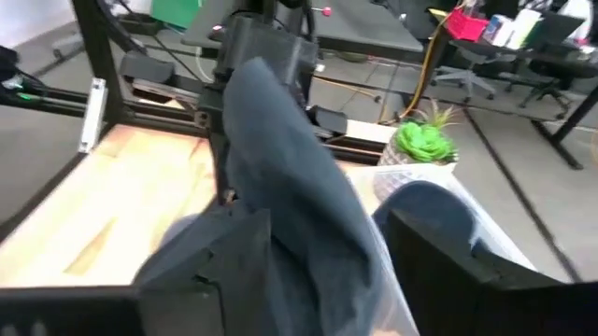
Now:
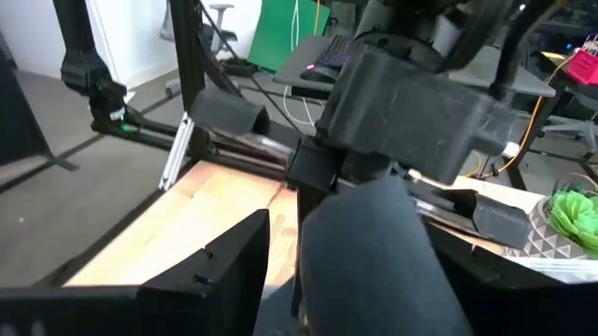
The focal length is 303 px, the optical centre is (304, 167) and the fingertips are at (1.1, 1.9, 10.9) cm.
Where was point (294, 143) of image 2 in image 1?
[200, 89]
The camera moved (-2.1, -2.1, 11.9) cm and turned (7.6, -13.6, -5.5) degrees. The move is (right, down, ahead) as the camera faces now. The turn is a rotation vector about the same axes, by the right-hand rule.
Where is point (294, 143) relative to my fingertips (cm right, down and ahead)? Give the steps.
Same point in image 1: (200, 89)
Lens distortion: small, but the shift is too small to rely on once the turn is undone
Estimated depth ≈ 16.1 cm
Right of the camera = (x − centre x) × depth / focal length = (294 − 304) × 16.1 / 303 = -0.5 cm
Down from the camera = (y − centre y) × depth / focal length = (143 − 167) × 16.1 / 303 = -1.3 cm
From the fingertips = (right, down, depth) − fingertips = (-0.5, -1.3, 16.1) − (1.1, 1.9, 10.9) = (-1.6, -3.2, 5.2) cm
Between the fingers? no
